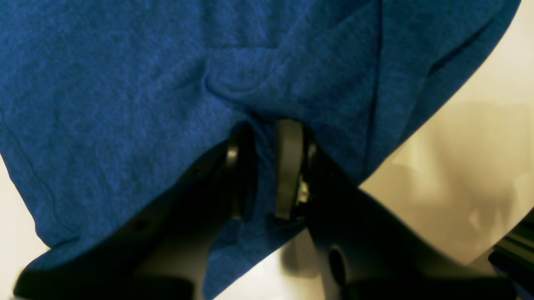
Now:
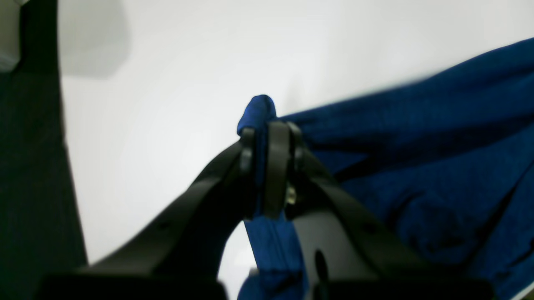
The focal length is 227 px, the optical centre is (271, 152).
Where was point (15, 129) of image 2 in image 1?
out of view
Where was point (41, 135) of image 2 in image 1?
out of view
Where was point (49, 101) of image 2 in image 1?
out of view
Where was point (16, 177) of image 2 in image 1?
out of view
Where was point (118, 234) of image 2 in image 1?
out of view
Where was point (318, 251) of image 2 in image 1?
on the gripper
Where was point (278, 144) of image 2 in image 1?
moved
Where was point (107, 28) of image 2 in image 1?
out of view
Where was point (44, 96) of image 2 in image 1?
out of view
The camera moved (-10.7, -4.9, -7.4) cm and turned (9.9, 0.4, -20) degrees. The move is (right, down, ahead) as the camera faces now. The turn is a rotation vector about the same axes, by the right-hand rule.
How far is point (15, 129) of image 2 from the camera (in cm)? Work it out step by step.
Match in image 1: out of view, so can't triangulate
Depth by eye ≈ 25.0 cm
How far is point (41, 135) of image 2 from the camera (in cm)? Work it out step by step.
Match in image 1: out of view, so can't triangulate
Depth by eye ≈ 24.6 cm
